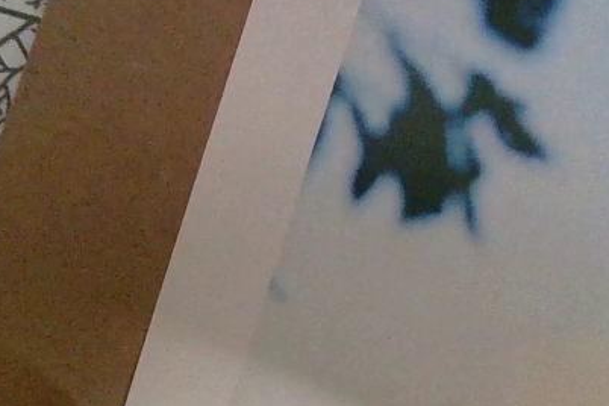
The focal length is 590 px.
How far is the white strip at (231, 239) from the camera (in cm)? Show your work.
Physical size ≈ 1.6 cm
Opposite edges: (183, 224), (278, 254)
Size in pixels = √((278 − 183)² + (254 − 224)²) = 100 px
Depth = focal length × physical size / size in pixels = 590 × 1.6 / 100 = 9.4 cm
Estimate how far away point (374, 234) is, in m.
0.10
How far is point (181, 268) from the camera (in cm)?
9.3
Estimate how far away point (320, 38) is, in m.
0.09
